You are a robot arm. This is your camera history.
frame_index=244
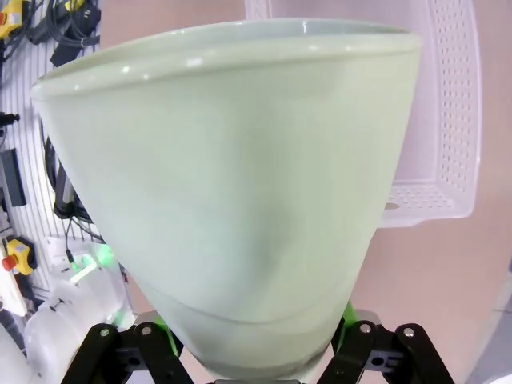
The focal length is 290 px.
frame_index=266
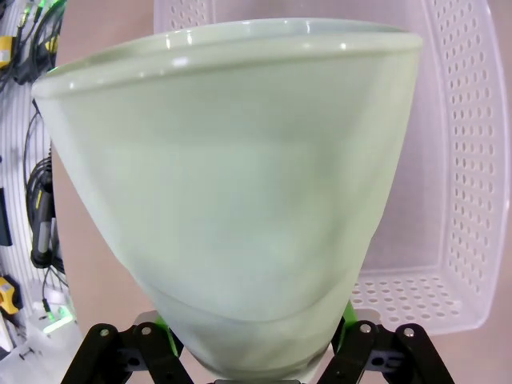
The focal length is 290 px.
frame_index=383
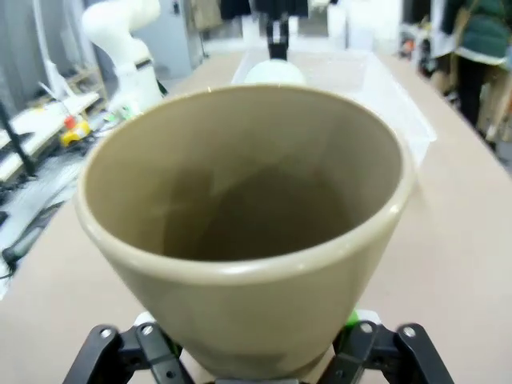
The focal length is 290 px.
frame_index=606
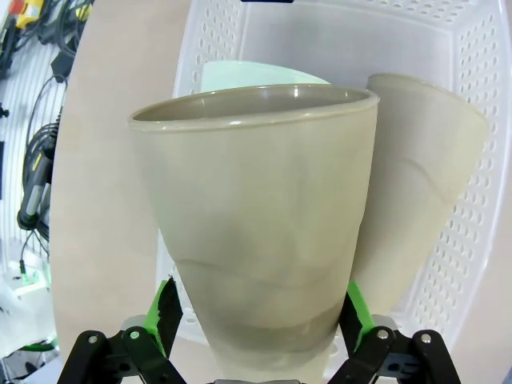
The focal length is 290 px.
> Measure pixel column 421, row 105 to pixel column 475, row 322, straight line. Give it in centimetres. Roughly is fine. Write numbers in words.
twenty-three centimetres
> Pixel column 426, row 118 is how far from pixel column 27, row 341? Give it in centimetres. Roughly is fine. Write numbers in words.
seventy centimetres
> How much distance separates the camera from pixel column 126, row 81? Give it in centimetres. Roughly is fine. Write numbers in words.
twenty-six centimetres
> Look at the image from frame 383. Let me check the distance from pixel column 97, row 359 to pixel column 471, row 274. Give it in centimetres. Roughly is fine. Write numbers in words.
twenty-seven centimetres
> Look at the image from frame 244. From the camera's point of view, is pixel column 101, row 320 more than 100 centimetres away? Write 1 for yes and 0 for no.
0
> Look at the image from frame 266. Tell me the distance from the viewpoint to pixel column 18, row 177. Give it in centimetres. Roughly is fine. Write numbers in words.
fifty centimetres
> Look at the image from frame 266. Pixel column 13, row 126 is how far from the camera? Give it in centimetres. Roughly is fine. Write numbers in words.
forty-nine centimetres
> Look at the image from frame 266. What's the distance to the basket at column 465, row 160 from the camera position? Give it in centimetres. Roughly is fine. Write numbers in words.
seventeen centimetres
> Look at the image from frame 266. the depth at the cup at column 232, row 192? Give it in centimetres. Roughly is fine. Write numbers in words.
five centimetres
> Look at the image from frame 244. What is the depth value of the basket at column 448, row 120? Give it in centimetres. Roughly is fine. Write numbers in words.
twenty-six centimetres
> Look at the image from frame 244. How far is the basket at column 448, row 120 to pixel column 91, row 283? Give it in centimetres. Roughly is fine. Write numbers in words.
sixty-seven centimetres
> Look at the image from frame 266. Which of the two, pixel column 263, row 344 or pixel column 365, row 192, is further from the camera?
pixel column 263, row 344
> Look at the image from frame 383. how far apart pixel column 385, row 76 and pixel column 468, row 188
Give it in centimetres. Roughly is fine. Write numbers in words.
eighteen centimetres
